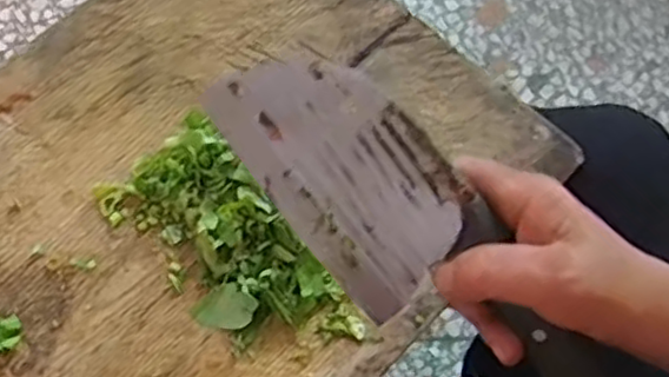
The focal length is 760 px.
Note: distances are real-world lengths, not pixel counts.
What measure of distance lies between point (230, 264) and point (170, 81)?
0.147 meters

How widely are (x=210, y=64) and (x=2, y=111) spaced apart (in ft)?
0.480

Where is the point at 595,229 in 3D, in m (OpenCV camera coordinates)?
(0.112, 0.019, 0.354)

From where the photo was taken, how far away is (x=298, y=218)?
1.311 feet

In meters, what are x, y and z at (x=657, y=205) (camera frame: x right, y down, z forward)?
(0.222, 0.014, 0.573)

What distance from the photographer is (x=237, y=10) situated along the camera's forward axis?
560mm

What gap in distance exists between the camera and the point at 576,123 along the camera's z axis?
58.6 centimetres

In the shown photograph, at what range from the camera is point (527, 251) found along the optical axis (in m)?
0.340

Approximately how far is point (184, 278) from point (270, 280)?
5.7 centimetres

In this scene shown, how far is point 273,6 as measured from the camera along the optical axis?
0.567 meters

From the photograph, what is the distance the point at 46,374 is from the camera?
1.428 ft

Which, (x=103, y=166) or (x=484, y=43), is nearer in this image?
(x=103, y=166)

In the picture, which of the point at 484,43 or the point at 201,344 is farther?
the point at 484,43

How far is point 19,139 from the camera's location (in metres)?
0.488

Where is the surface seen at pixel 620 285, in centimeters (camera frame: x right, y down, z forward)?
(11.8, 4.2, 34.0)

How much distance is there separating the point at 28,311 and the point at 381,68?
0.290 m

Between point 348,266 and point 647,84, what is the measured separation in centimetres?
76.7

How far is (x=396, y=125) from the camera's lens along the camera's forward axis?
361 mm

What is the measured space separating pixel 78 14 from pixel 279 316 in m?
0.261

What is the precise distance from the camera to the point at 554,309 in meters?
0.343
